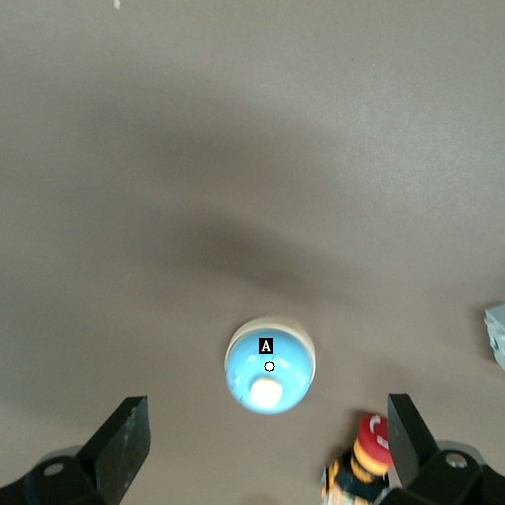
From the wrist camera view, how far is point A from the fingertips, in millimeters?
About 93 millimeters.
